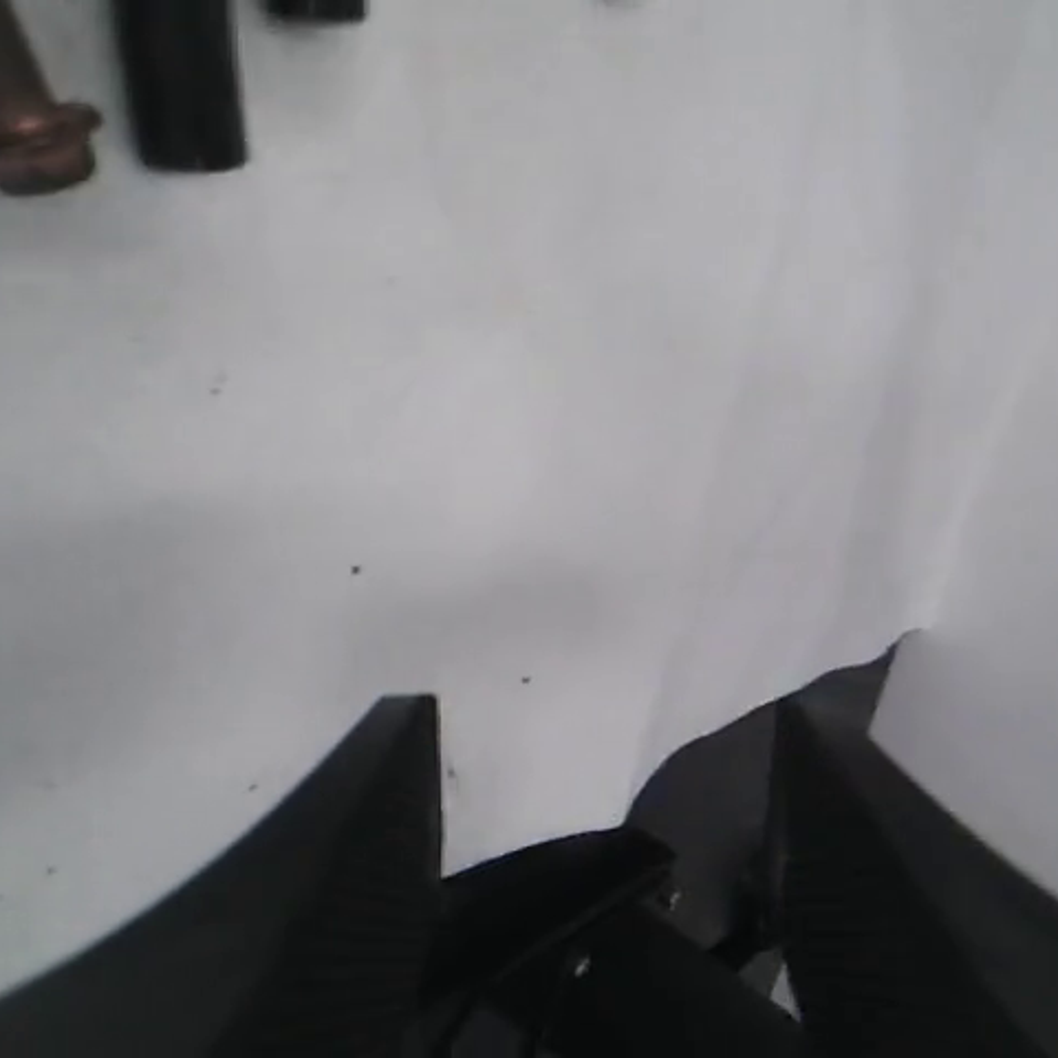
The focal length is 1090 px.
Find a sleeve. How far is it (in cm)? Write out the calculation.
Pixel: (179, 84)
Edges: (124, 90), (238, 78)
Size in the image = √((238 - 124)² + (90 - 78)²) = 115 px
True size ≈ 1.6 cm
Distance from the camera = focal length × true size / size in the image = 1090 × 1.6 / 115 = 15.2 cm
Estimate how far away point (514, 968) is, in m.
0.343
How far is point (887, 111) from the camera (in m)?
0.346
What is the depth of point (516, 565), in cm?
28.1
